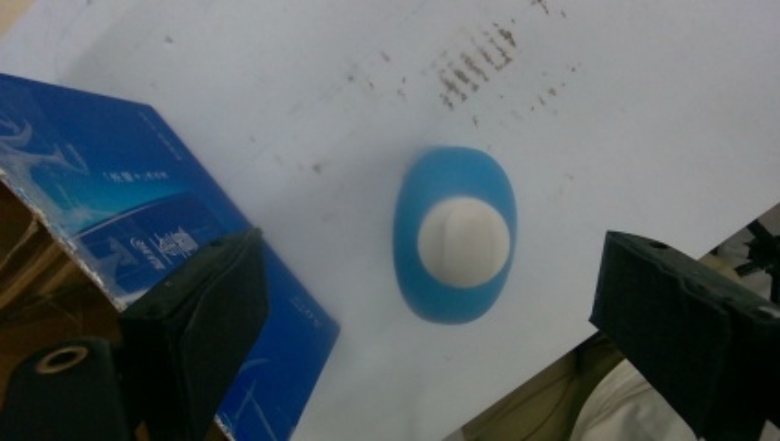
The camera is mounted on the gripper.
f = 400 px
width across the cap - 3.2 cm
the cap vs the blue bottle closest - The cap
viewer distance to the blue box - 20.7 cm
